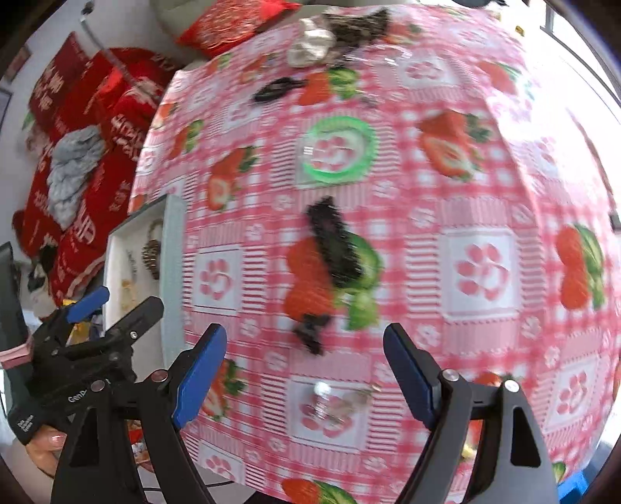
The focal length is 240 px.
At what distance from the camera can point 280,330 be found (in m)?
0.21

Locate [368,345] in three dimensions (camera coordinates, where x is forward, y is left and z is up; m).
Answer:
(0.175, -0.050, -0.063)

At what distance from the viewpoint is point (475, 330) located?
0.466 ft

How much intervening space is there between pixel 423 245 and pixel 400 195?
1.86 inches

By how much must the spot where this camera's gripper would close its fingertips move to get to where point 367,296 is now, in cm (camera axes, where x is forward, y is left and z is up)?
(5.3, -4.9, 1.2)

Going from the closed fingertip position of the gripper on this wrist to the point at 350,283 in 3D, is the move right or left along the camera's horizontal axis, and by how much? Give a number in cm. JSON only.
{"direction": "right", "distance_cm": 3.6}

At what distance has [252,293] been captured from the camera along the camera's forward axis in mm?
225

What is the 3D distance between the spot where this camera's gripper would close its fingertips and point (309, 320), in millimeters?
57

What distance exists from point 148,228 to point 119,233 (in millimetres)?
92

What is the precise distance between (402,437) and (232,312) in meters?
0.20

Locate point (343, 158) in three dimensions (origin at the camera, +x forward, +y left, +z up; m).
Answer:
(0.211, -0.038, 0.102)

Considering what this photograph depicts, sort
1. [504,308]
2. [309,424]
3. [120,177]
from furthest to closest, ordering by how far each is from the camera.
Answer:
[120,177] > [309,424] > [504,308]

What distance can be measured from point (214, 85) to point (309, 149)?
33.5cm

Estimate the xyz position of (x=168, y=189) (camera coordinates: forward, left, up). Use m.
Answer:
(0.323, 0.216, 0.120)

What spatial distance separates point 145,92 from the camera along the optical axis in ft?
2.03

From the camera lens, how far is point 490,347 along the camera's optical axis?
13.4 centimetres

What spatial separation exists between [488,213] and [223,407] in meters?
0.32

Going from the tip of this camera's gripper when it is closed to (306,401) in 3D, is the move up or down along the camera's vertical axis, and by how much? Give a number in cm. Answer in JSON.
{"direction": "down", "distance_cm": 8.3}

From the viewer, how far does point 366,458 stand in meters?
0.15

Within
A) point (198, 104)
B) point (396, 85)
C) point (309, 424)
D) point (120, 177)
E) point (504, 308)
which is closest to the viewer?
point (504, 308)

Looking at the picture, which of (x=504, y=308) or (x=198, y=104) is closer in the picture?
(x=504, y=308)

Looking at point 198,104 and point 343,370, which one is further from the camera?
point 198,104

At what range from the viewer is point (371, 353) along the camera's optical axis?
173 millimetres

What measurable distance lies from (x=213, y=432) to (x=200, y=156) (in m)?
0.37

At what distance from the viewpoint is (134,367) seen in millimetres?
286

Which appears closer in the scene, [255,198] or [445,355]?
[445,355]

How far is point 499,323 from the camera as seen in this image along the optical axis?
13.4cm
